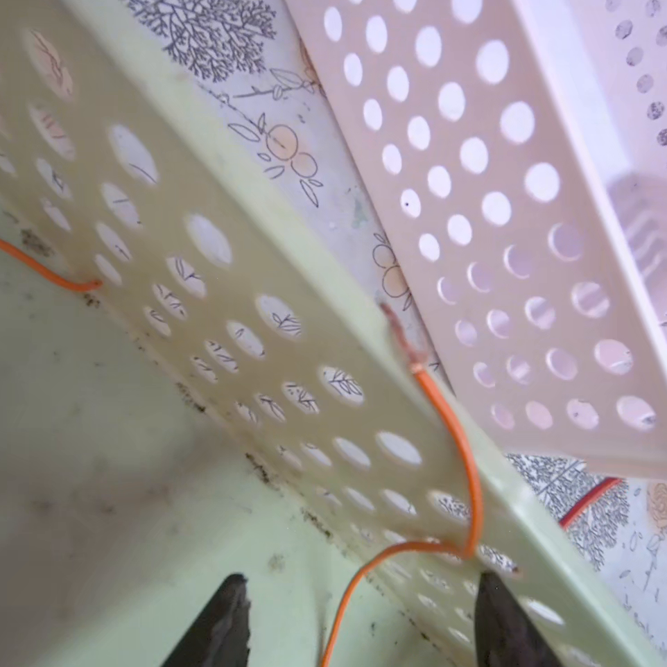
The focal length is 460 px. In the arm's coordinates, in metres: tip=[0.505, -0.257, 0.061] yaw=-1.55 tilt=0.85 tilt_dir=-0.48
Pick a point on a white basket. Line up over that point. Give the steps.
White basket: pixel (502, 153)
Where the gripper would land: (281, 560)
Error right in the picture ≈ 0.037 m
Error up in the picture ≈ 0.100 m
Picture right, in the arm's axes = (cos(yaw), sin(yaw)) = (cos(-1.55), sin(-1.55)) = (0.021, -1.000)
Picture up, in the arm's axes = (-sin(yaw), cos(yaw)) = (1.000, 0.021)
Move = error right × picture right + error up × picture up = 0.037 × (0.021, -1.000) + 0.100 × (1.000, 0.021) = (0.101, -0.035) m
Target = tip + move = (0.505, -0.257) + (0.101, -0.035) = (0.606, -0.292) m
Length of the move = √(0.101² + (-0.035)²) = 0.107 m
Lined up before the move (within 0.02 m)? 0.107 ≥ 0.02, so no
